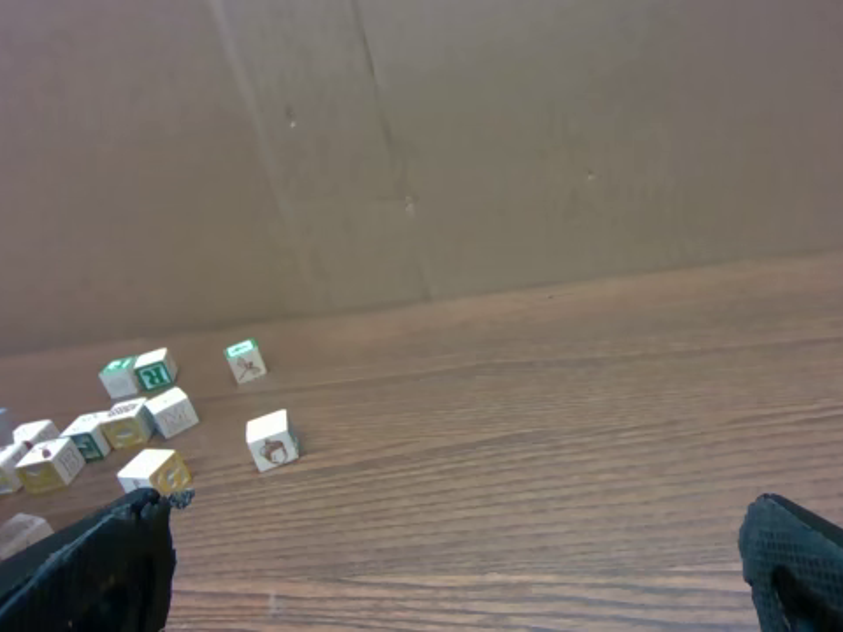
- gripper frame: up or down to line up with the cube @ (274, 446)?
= down
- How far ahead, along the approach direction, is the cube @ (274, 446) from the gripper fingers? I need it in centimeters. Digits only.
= 27.0
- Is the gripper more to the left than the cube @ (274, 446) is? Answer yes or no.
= no
